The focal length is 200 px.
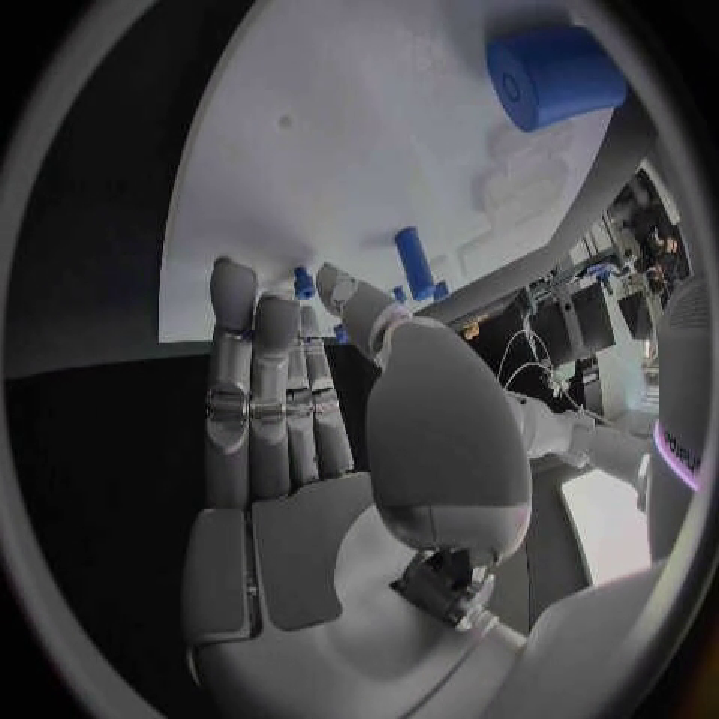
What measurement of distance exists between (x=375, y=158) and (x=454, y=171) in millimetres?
53

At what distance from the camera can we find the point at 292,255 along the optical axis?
4.29 inches

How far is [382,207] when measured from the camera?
0.10 metres

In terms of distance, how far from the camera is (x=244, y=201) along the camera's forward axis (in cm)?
6.4

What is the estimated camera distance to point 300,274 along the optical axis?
118 millimetres

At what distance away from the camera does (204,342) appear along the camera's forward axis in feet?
0.64

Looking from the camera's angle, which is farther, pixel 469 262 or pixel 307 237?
pixel 469 262

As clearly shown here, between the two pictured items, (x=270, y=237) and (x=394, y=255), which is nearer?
(x=270, y=237)

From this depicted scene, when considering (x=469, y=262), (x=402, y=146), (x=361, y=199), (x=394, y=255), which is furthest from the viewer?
(x=469, y=262)

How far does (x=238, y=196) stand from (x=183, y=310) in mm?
110

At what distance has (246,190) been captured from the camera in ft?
0.20

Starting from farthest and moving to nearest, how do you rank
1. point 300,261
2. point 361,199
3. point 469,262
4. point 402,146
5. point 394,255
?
point 469,262, point 394,255, point 300,261, point 361,199, point 402,146

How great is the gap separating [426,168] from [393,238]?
4.9 centimetres

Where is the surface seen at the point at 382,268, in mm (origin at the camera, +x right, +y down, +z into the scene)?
(25, -63, 169)

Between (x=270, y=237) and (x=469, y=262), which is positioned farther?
(x=469, y=262)

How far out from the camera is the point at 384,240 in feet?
0.41

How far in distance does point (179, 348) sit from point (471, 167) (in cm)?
28.9

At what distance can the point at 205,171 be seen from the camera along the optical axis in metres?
0.04

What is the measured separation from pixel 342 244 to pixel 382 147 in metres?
0.06

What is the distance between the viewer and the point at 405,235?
118 millimetres

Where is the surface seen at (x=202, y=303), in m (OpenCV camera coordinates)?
(-0.116, -0.034, 0.127)

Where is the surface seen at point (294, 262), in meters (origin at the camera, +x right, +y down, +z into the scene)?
(-0.037, -0.047, 0.116)

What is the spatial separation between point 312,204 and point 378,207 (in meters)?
0.04
